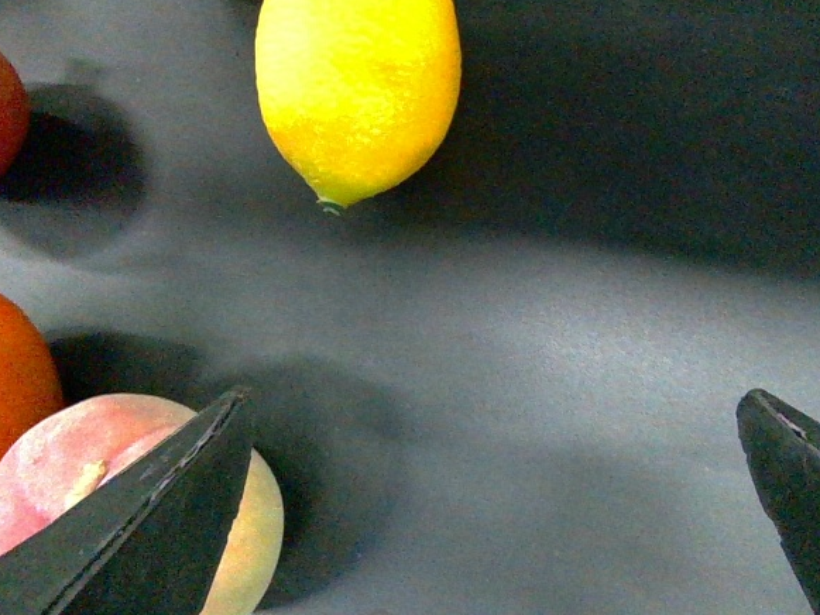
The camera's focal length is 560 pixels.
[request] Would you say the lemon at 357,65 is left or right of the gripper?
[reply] Left, as far as I can tell.
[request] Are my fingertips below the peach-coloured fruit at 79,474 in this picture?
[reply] No.
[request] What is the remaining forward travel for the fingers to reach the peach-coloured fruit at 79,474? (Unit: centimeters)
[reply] 2.5cm from the fingertips.
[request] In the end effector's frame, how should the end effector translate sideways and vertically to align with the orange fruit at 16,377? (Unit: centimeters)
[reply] You'd move 14.8cm left and 4.7cm down.
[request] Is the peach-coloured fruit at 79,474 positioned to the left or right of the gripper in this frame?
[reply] Confirmed: left.
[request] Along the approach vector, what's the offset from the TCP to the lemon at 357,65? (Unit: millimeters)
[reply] 89mm forward.
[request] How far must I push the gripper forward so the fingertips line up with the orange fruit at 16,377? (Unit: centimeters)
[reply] 6.5cm in the pointing direction.
